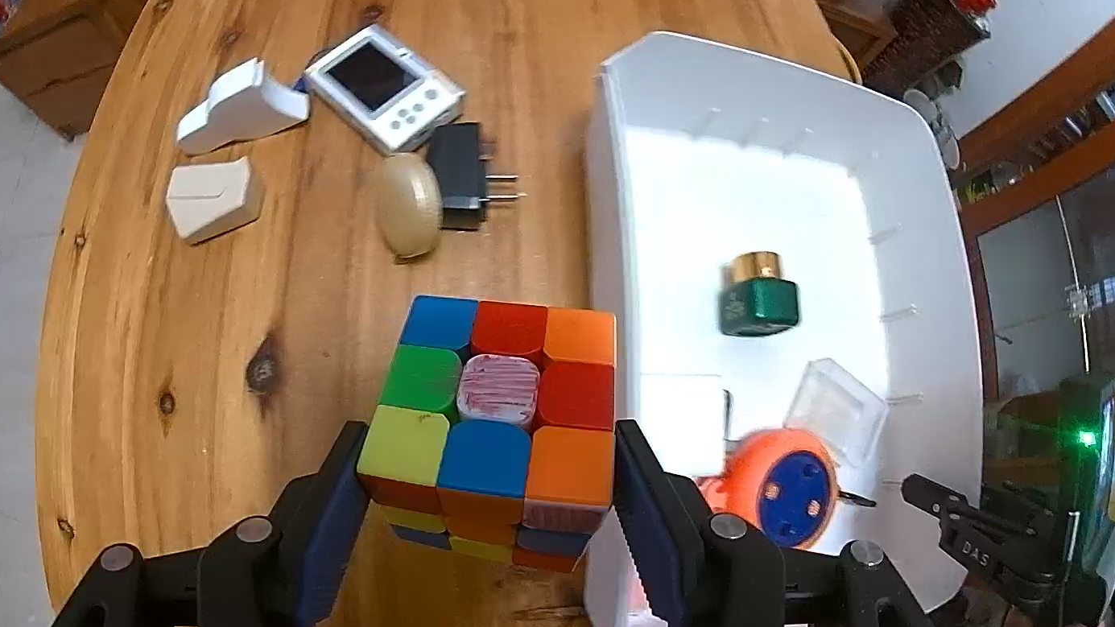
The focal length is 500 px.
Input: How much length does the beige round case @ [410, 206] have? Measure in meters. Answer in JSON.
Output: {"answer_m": 0.055}
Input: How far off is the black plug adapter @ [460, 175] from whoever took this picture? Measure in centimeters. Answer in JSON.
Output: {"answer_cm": 25.7}
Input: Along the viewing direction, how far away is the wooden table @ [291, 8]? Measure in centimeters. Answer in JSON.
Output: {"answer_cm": 31.2}
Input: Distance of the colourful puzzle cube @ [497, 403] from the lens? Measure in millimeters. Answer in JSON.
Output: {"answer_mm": 107}
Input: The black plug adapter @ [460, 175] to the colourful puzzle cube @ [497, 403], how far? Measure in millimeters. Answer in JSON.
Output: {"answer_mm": 176}
